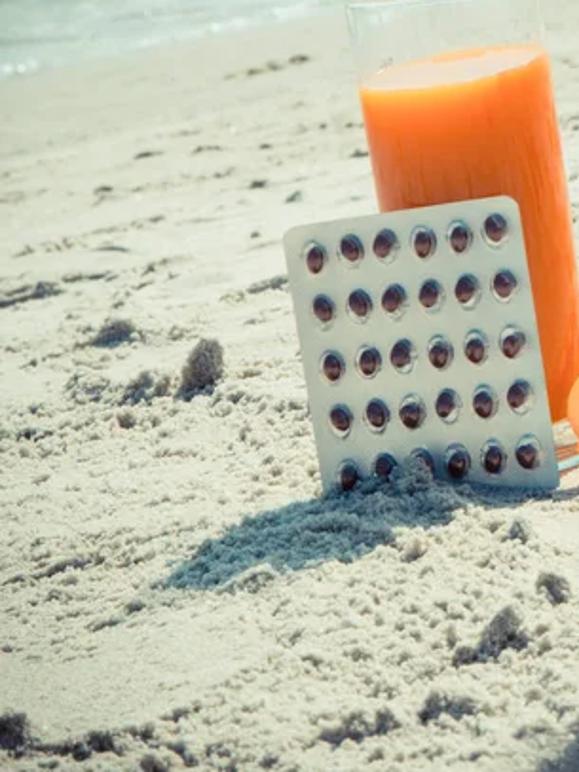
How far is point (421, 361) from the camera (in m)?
0.936
